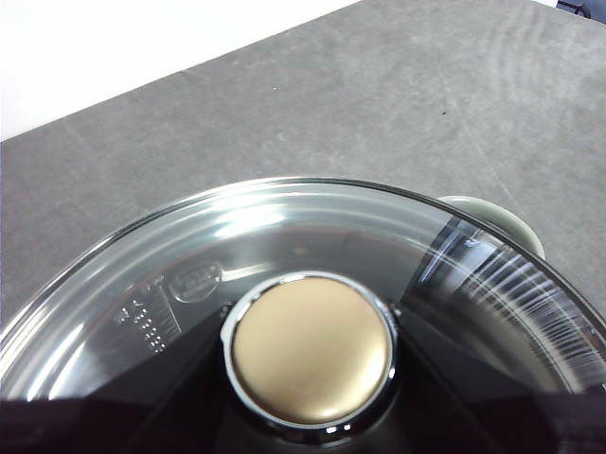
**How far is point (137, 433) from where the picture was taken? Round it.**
around 3 in

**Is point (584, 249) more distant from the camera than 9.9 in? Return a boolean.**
true

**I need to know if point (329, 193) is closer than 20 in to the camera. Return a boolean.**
true

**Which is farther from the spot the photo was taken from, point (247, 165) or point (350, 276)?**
point (247, 165)

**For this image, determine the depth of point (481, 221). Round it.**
around 7 in

